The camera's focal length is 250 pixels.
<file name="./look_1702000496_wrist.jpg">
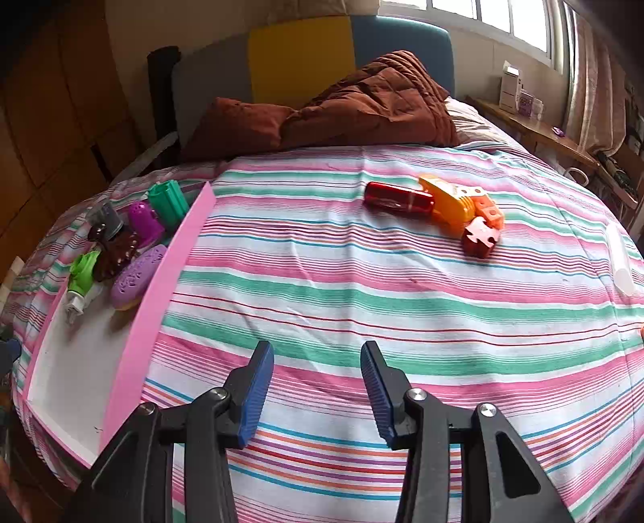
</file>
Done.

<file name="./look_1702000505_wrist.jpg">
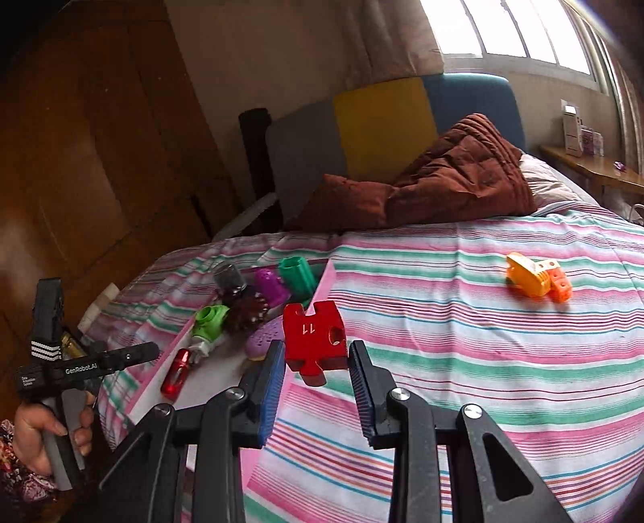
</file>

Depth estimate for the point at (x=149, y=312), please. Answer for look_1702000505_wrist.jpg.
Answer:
19.8 inches.
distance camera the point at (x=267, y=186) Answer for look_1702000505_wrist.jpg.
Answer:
47.5 inches.
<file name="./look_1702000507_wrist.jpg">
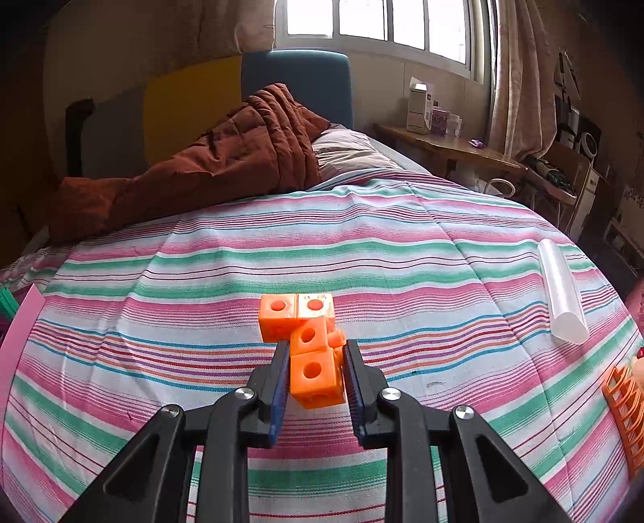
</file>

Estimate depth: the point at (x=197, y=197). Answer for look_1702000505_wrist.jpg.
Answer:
49.1 inches.
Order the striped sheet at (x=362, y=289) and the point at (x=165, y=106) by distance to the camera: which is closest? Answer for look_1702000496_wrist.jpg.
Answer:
The striped sheet at (x=362, y=289).
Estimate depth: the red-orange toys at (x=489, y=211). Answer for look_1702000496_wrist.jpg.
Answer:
8.0 inches.
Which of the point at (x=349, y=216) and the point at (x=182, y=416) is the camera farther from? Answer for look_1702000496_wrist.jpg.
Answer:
The point at (x=349, y=216).
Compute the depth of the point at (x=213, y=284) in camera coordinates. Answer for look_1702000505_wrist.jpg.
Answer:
19.0 inches.
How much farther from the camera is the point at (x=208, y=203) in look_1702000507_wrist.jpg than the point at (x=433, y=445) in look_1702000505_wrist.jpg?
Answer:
9.9 inches.
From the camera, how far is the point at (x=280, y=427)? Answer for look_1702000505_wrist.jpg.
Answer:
7.5 inches.
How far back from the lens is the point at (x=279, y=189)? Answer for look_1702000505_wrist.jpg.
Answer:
43.9 inches.
